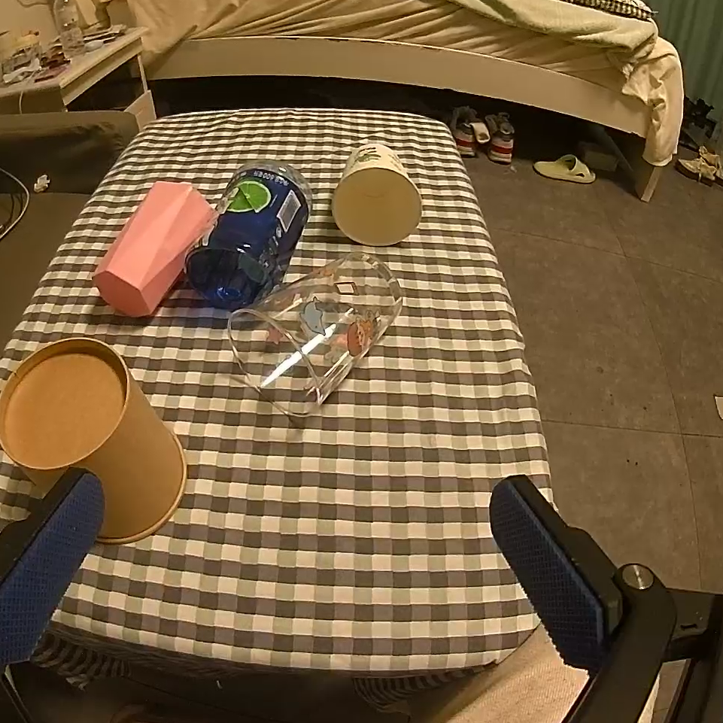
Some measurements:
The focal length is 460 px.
If the brown paper cup at (x=89, y=430) were pushed directly away from the white cup at (x=375, y=197), would it move to the left or right in the image? Answer: Left.
Would the blue cup at (x=247, y=246) need a longer hook than the brown paper cup at (x=89, y=430) to pull it in to the camera? Answer: Yes.
Does the pink cup at (x=150, y=257) fail to be nearer the lens than the brown paper cup at (x=89, y=430)? Answer: Yes.
To make the centring error on the pink cup at (x=150, y=257) worse, should the camera be rotated right or left? Answer: Right.
Nudge the white cup at (x=375, y=197) a little leftward in the picture: are the blue cup at (x=247, y=246) and the white cup at (x=375, y=197) then closer together or further apart? Answer: Closer together.
